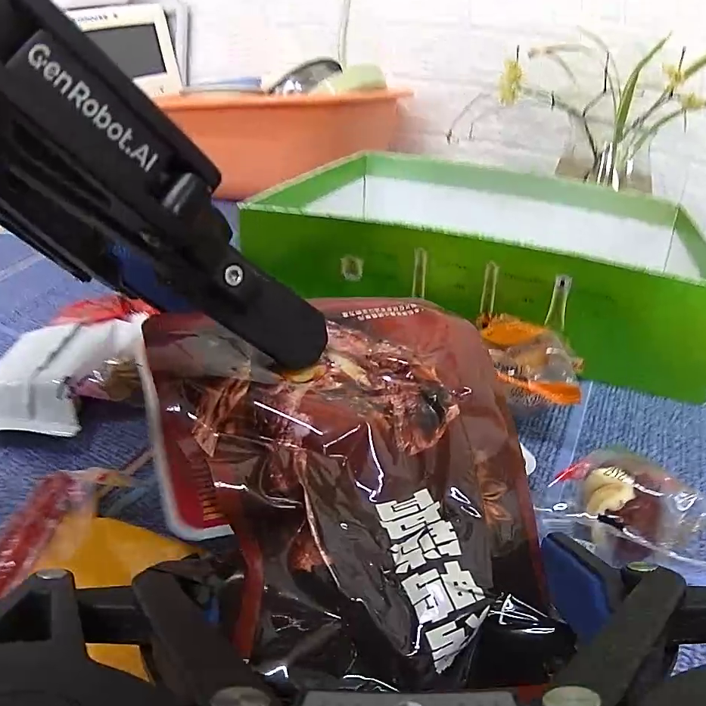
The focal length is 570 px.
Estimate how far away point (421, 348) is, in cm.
15.7
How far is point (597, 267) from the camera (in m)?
0.258
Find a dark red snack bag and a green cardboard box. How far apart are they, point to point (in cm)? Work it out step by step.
Dark red snack bag: at (369, 479), depth ≈ 12.9 cm
Green cardboard box: at (369, 222), depth ≈ 28.0 cm
Difference across the image ≈ 11.0 cm
Depth difference = 28.0 - 12.9 = 15.1 cm
Total distance = √(difference across the image² + depth difference²) = √(11.0² + 15.1²) = 18.7 cm
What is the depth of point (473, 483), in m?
0.136
